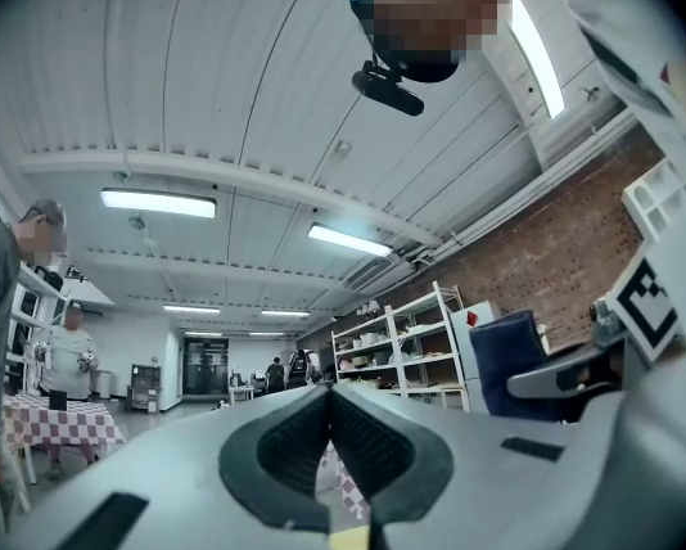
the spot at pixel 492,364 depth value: 6 in
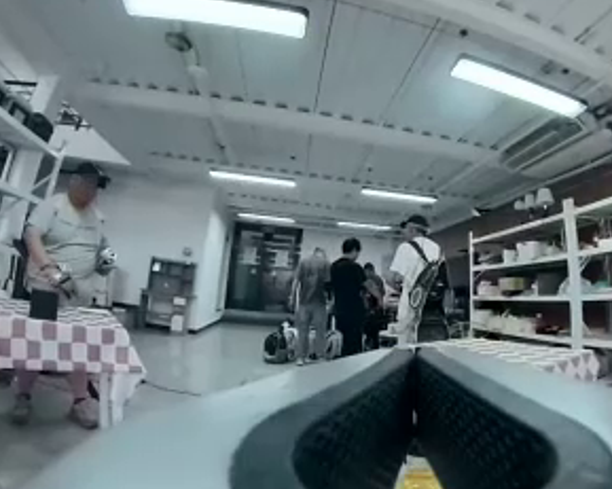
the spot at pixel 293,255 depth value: 232 in
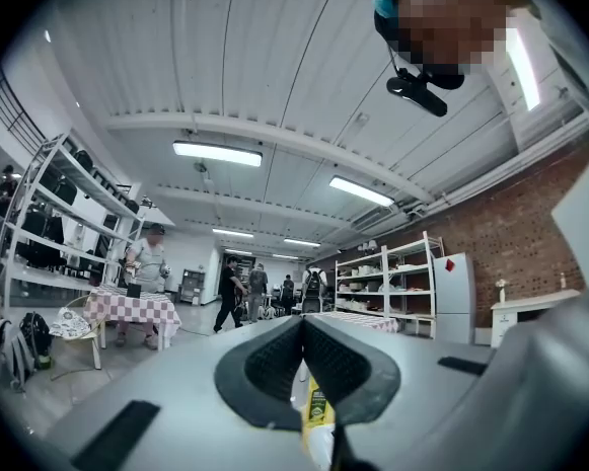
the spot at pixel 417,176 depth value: 84 in
